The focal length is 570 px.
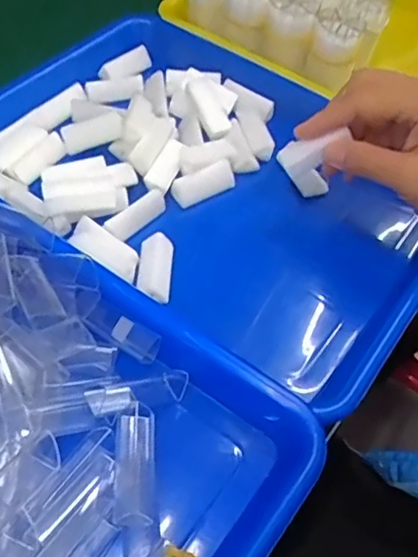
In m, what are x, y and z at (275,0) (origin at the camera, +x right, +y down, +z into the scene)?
(0.054, -0.224, 0.479)

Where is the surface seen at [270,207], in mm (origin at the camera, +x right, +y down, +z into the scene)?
(46, -54, 438)

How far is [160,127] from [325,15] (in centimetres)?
17.0

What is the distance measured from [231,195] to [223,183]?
0.039ft

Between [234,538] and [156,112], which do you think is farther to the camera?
[156,112]

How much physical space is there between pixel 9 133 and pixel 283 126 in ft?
0.671

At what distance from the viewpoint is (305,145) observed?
370 mm

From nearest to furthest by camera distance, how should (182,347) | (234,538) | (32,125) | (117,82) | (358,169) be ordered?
(234,538) → (182,347) → (358,169) → (32,125) → (117,82)

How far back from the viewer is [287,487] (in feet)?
0.938

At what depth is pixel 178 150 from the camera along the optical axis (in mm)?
406

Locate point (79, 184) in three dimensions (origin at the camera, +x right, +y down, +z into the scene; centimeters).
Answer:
(-8.2, -6.0, 36.9)

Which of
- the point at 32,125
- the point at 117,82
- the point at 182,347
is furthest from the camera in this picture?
the point at 117,82

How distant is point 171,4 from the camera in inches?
20.49

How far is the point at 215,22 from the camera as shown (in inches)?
19.72

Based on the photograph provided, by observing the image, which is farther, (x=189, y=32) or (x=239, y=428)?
(x=189, y=32)

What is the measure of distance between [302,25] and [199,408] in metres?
0.329

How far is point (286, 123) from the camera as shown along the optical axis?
0.451 m

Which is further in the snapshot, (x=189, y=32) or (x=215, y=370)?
(x=189, y=32)

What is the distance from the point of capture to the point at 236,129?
0.443 m

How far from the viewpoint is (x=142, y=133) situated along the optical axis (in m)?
0.409

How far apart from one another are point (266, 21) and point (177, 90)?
0.317ft

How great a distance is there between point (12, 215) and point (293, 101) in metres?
0.242

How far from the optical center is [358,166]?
359 mm
